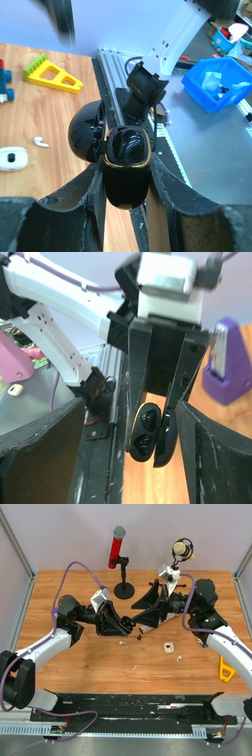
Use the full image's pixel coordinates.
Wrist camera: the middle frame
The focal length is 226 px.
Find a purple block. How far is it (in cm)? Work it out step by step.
Pixel: (229, 365)
Edge pixels: (205, 367), (247, 354)
Size in the image = sqrt((247 - 205)**2 + (367 - 354)**2) = 44 px
True size ~ 10.2 cm
Distance from the camera = focal length * true size / size in the image = 226 * 10.2 / 44 = 52.4 cm
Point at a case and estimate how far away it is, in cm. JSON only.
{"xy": [145, 432], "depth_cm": 19.7}
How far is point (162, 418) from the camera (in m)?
0.208
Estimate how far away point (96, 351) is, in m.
0.867
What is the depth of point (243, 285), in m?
0.700
